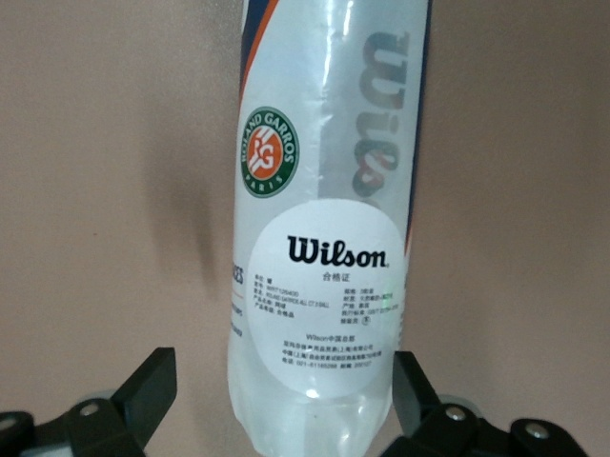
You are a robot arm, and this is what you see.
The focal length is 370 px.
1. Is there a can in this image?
yes
